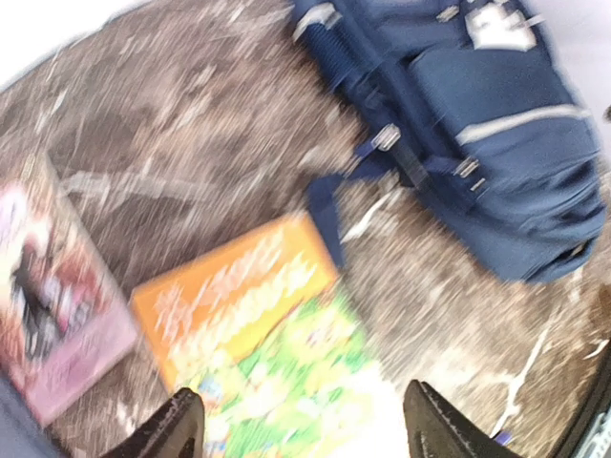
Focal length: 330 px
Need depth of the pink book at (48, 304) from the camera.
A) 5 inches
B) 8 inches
B

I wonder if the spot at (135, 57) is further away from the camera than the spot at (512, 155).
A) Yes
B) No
A

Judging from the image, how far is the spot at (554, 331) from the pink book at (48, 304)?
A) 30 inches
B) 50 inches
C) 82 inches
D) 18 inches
D

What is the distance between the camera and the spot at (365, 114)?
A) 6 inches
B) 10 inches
B

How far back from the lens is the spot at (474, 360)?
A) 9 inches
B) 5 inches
A

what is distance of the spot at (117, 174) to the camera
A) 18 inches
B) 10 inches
B

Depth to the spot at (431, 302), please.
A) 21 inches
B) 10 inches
B

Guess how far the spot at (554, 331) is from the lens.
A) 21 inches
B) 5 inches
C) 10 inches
C

